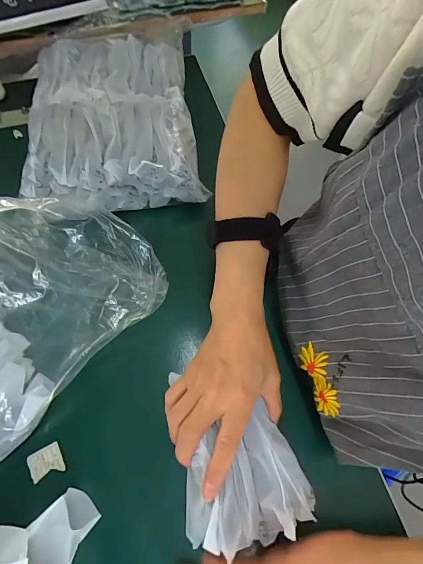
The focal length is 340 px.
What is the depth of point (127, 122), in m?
0.429
